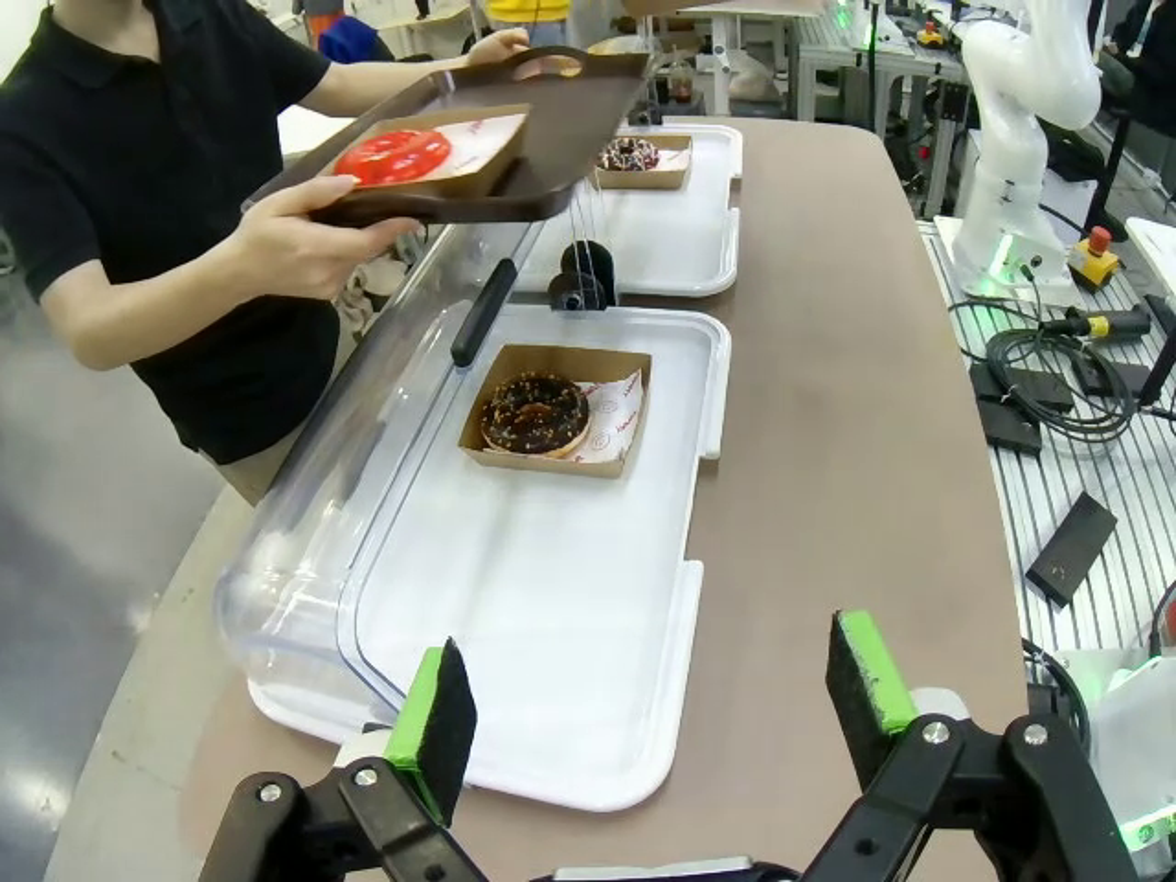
Question: For a two-finger grasp, how wide is the chocolate donut located at (537, 414)? Reply in plain English.
Answer: Roughly 9.2 centimetres.

